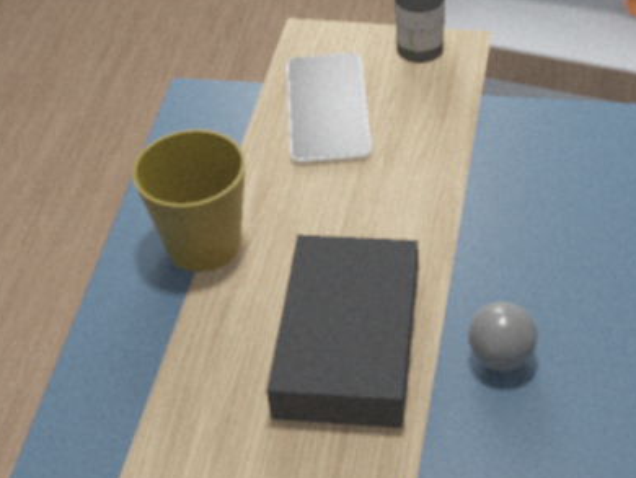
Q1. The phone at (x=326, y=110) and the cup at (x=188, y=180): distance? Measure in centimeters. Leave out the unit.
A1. 17.6

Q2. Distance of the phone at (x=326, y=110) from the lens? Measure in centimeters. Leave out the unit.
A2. 111.8

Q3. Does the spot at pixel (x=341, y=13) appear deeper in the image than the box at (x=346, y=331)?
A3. yes

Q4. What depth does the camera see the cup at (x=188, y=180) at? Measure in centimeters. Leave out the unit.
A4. 100.9

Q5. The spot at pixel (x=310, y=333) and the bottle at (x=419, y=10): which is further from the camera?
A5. bottle at (x=419, y=10)

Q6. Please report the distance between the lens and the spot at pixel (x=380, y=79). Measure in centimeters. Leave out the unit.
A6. 115.8

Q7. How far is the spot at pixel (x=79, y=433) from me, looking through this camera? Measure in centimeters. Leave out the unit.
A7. 89.1

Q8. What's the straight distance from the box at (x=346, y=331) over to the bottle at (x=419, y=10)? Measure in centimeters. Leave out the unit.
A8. 37.7

